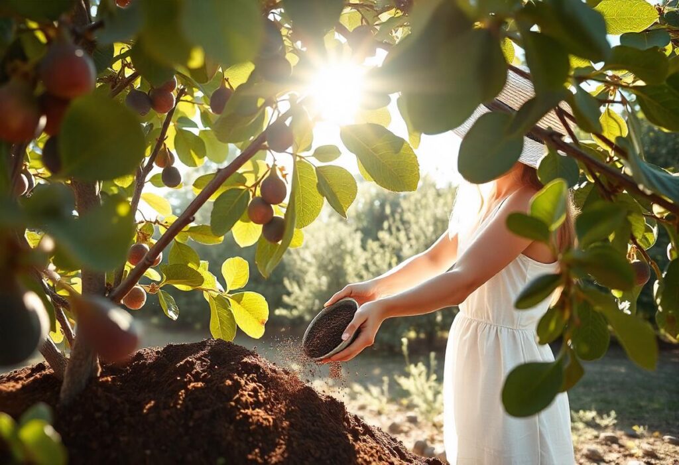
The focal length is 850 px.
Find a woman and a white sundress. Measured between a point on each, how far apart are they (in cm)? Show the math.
Woman: pixel (481, 320), depth ≈ 238.4 cm
White sundress: pixel (488, 369), depth ≈ 228.9 cm
Gap in the image plane ≈ 12.2 cm
Depth gap = 238.4 − 228.9 = 9.5 cm
Straight-line distance = √(gap in the image plane² + depth gap²) = √(12.2² + 9.5²) = 15.5 cm
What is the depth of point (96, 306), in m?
1.014
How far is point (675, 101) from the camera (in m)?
1.247
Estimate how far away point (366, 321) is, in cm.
180.9
